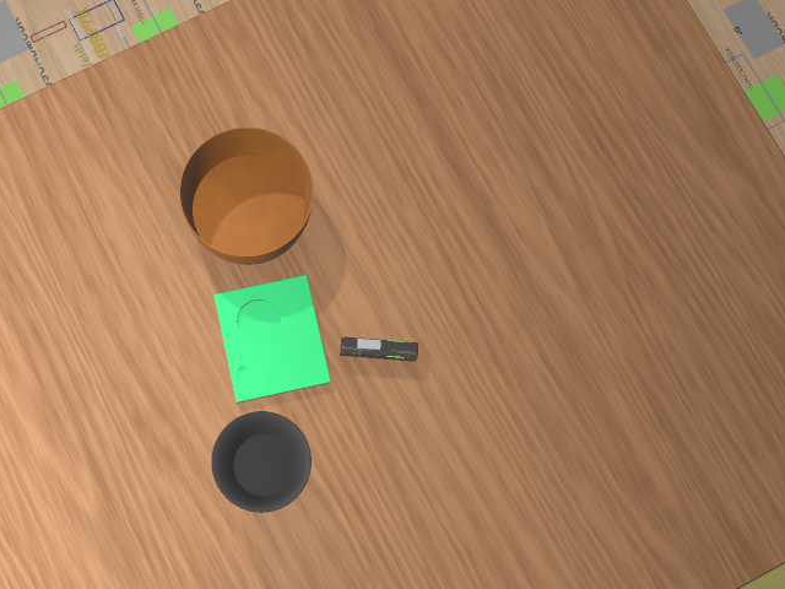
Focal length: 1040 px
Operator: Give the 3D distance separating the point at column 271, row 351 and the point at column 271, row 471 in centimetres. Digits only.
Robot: 11.8
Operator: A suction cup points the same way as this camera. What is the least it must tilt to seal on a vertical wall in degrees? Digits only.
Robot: 77
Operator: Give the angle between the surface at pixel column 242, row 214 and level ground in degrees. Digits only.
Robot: 0
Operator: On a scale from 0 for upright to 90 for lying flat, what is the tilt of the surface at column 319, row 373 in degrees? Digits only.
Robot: 90
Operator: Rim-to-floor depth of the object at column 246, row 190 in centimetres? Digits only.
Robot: 6.4
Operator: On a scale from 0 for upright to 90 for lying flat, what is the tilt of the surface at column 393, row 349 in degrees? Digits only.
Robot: 90
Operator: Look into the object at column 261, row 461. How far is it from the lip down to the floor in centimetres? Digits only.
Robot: 10.1
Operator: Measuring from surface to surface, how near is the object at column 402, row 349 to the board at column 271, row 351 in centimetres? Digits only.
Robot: 1.5
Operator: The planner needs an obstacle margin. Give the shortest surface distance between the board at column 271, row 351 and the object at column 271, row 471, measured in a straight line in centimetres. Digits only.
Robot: 3.1
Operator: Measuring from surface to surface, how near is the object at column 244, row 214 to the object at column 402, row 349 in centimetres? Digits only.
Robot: 10.2
